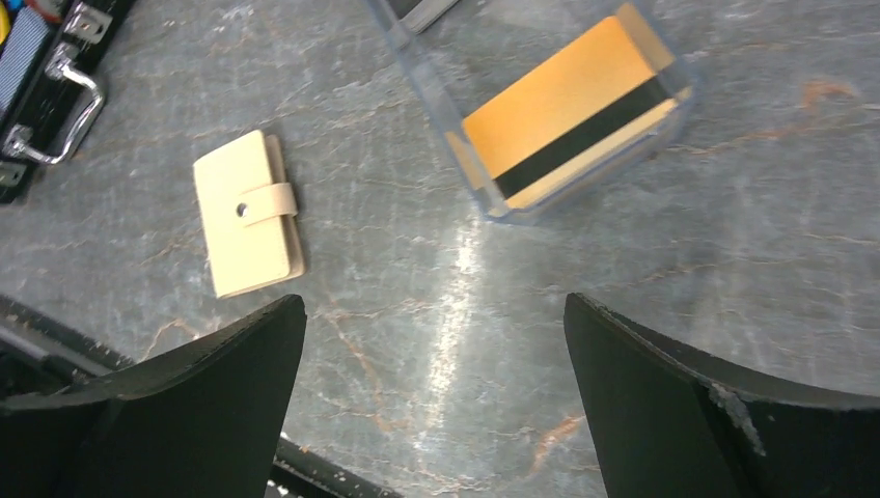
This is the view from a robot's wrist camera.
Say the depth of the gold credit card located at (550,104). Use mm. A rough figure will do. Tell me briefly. Looks like 214 millimeters.
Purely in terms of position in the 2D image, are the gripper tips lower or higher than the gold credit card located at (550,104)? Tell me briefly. In the 2D image, the gripper tips appear lower than the gold credit card located at (550,104).
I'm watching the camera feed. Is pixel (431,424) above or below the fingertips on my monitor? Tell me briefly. In the photo, pixel (431,424) is below the fingertips.
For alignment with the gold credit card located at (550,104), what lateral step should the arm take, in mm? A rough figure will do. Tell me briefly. Just about 55 millimeters to the right.
